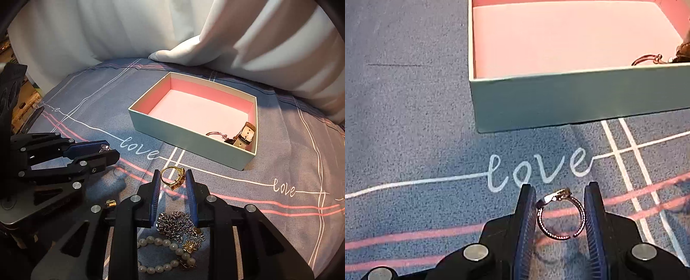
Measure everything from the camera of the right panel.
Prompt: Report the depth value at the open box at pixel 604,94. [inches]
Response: about 7.4 in

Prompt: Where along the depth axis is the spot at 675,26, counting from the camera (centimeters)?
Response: about 27.1 cm

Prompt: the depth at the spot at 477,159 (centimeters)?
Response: about 19.1 cm

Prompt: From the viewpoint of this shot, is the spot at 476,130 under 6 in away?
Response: no

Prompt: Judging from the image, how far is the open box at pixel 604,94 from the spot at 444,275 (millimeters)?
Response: about 149 mm

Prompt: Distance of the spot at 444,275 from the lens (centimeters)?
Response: about 7.5 cm

